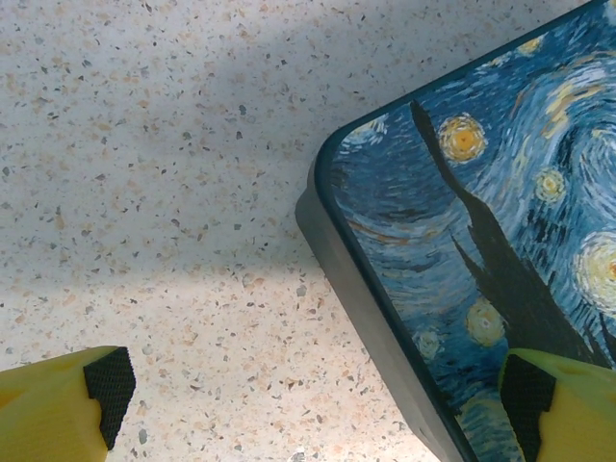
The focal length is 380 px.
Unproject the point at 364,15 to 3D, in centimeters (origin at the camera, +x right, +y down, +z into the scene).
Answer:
(2.7, -10.3, 17.8)

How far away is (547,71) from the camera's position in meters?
0.102

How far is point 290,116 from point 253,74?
0.083 feet

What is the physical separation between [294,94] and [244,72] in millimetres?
24

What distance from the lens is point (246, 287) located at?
0.159 meters

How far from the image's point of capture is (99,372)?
0.265 ft

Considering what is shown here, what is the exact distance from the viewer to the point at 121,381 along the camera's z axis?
0.293 feet

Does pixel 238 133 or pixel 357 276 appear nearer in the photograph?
pixel 357 276

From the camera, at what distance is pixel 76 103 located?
6.17 inches

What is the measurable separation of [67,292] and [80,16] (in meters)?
0.118

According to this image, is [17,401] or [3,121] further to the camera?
[3,121]

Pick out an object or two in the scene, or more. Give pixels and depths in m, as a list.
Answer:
- speckled beige table (144, 144): 0.159 m

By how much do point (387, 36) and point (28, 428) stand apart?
19.2 centimetres

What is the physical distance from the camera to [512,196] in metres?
0.097

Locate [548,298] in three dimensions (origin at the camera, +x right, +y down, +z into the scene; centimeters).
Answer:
(6.2, 1.8, 9.6)

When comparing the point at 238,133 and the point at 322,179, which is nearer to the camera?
the point at 322,179

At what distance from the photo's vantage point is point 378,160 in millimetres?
93

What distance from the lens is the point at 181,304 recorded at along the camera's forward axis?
15.5cm
